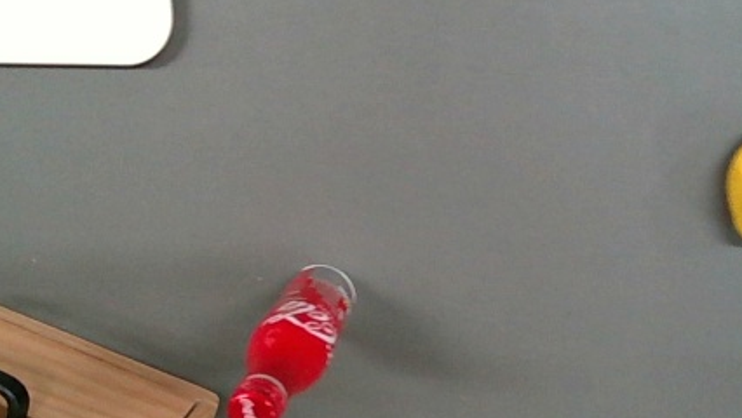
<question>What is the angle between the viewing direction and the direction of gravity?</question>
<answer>~14°.</answer>
